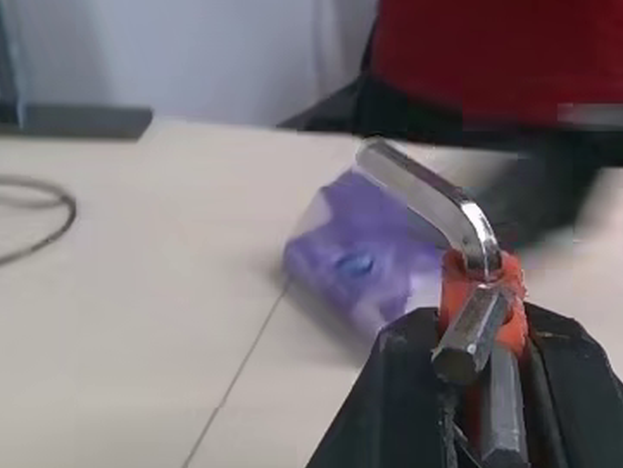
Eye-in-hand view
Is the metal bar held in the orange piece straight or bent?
The metal bar is bent at an angle.
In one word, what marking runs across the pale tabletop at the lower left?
Line
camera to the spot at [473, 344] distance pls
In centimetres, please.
7 centimeters
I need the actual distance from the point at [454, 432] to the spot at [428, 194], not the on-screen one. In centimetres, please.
4 centimeters
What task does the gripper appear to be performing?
Holding a bent metal tool above a table
